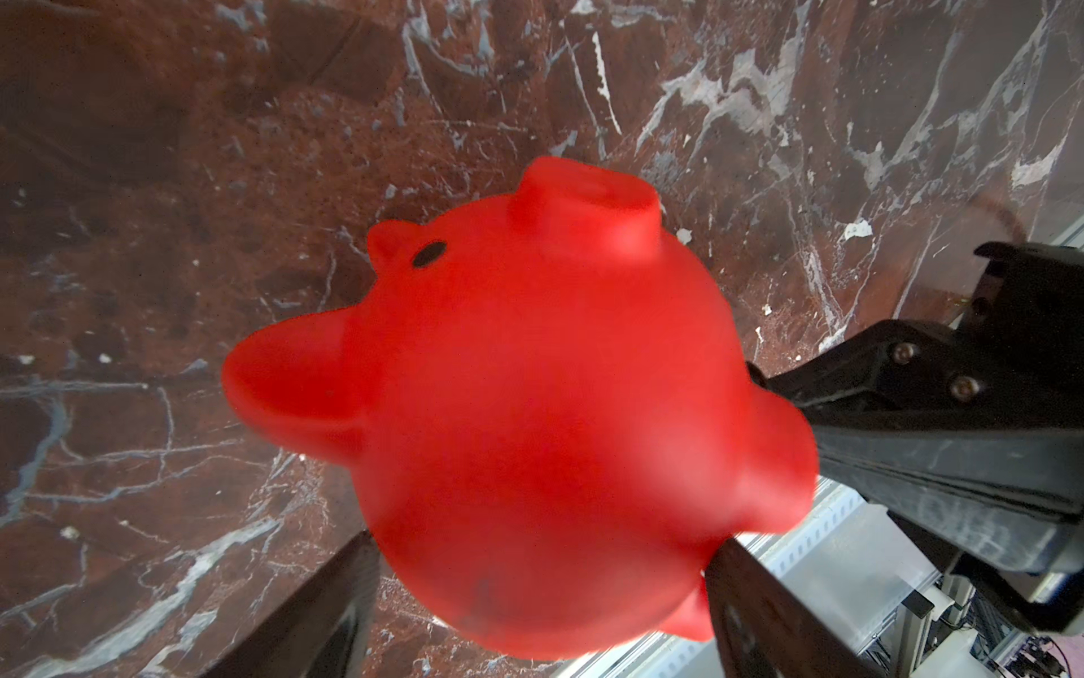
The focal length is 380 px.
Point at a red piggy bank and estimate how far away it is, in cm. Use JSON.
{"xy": [551, 427], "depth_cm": 6.8}
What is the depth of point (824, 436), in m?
0.110
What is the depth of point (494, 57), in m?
0.122
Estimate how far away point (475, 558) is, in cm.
7.2
